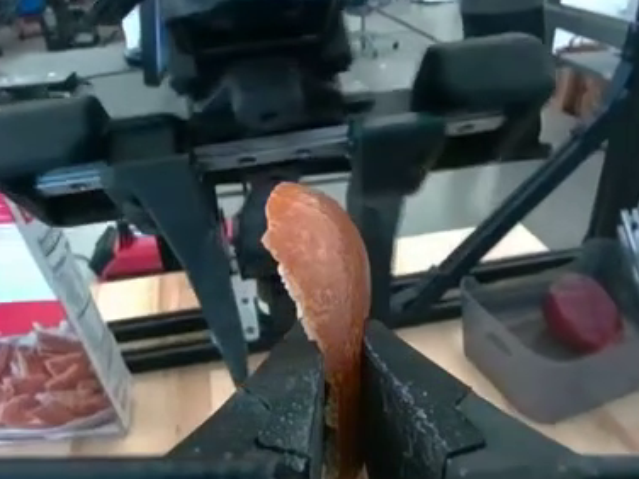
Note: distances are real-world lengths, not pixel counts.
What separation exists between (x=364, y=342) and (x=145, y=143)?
0.116 m

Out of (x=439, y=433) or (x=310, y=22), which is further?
(x=310, y=22)

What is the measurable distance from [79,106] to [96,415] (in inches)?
14.98

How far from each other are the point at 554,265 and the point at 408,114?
54.3cm

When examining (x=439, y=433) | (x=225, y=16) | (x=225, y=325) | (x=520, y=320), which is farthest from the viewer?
(x=520, y=320)

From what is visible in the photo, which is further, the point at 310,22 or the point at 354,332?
the point at 310,22

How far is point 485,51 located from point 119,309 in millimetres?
573

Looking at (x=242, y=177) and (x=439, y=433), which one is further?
(x=242, y=177)

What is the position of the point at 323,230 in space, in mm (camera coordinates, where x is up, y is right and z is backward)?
(2, 1, -105)

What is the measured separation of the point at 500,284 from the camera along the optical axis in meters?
0.599

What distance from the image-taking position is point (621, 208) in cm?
60.6

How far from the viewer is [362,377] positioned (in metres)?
0.091

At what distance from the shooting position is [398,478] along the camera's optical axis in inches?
2.89

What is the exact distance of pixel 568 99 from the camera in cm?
359.1

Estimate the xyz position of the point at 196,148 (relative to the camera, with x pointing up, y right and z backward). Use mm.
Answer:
(32, -44, -192)

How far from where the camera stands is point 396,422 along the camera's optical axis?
0.244 feet

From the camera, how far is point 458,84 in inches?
7.04

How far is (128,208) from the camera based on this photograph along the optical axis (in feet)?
0.615

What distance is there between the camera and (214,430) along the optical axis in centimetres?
6.2

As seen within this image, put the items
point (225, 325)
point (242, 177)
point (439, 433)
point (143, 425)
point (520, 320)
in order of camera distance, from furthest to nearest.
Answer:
point (520, 320), point (143, 425), point (242, 177), point (225, 325), point (439, 433)

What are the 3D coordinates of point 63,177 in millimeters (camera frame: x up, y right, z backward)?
(21, -86, -180)

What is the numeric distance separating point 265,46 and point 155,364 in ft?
1.529

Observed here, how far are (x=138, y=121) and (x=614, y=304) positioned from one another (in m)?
0.562
